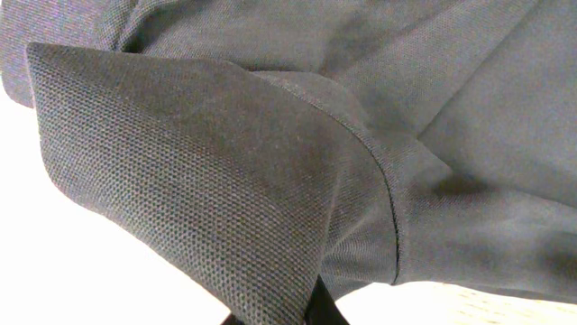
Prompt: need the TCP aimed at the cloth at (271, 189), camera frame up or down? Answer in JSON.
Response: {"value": "up"}

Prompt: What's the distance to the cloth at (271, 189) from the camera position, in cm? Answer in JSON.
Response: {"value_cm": 8.0}

